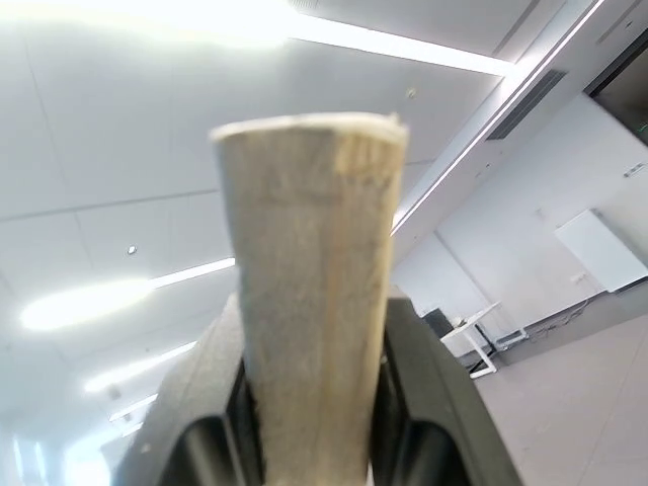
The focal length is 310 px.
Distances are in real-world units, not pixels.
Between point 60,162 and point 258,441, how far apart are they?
210.2 centimetres

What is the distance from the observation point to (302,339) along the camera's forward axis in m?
0.058

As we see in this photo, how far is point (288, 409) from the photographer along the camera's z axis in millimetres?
62

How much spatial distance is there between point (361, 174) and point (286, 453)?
0.196 feet

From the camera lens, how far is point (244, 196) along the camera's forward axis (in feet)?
0.170

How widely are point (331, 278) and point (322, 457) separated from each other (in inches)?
1.61

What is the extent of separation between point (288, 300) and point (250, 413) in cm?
2.6

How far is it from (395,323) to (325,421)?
25 mm

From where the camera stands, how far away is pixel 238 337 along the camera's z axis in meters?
0.066

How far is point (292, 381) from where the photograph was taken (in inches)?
2.38

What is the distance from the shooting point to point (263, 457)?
0.067 metres

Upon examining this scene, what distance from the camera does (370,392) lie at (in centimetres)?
6.2

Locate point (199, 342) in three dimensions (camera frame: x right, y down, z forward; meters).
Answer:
(-0.026, 0.018, 0.066)

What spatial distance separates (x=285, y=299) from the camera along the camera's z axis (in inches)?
2.21

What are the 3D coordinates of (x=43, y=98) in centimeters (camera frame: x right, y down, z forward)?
(-122.9, -71.1, 132.8)

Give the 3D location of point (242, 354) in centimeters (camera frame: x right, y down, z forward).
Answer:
(-1.6, 1.9, 6.3)

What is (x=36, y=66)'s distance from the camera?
1223 millimetres

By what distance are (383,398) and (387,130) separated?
1.94 inches
